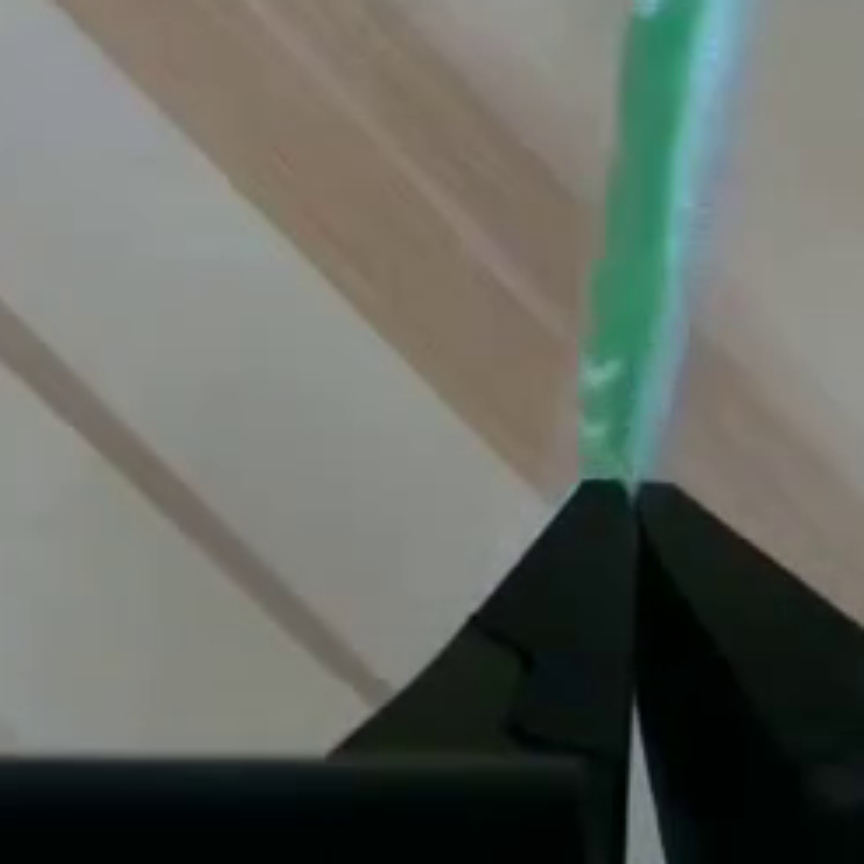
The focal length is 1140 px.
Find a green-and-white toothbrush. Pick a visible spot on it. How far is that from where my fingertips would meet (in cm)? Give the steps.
Where the fingertips would meet: pixel (630, 527), depth ≈ 10.9 cm
Green-and-white toothbrush: pixel (648, 155), depth ≈ 16.4 cm
Forward = object depth - fingertip depth = 16.4 - 10.9 = 5.5 cm
Right of the fingertips ≈ 0.8 cm
Down from the fingertips ≈ -4.4 cm
Total distance = sqrt(forward^2 + right^2 + down^2) = sqrt(5.5^2 + 0.8^2 + (-4.4)^2) = 7.1 cm
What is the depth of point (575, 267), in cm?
16.6
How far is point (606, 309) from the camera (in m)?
0.167
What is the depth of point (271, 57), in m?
0.159
